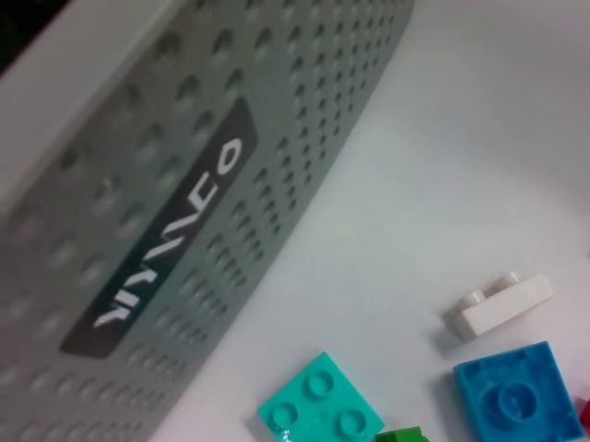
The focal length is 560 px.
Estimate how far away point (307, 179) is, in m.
0.189
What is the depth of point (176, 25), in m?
0.077
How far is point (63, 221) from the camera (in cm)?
7.8
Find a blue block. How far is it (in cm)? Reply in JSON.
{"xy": [513, 390], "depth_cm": 19.0}
